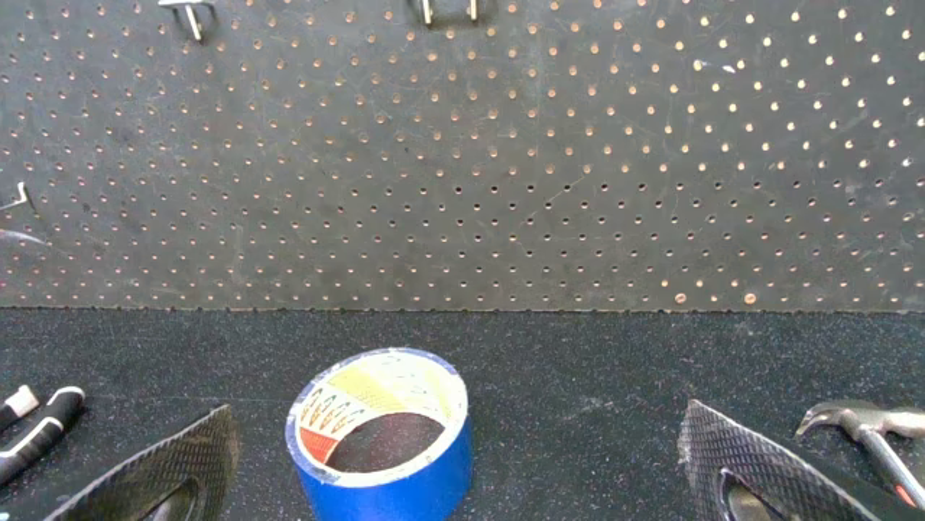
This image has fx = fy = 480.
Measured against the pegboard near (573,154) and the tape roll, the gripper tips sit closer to the tape roll.
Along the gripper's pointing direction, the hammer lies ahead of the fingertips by 12.4 cm.
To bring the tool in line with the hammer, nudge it right.
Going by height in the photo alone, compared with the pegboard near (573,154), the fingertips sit lower.
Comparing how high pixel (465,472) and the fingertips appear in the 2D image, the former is lower.
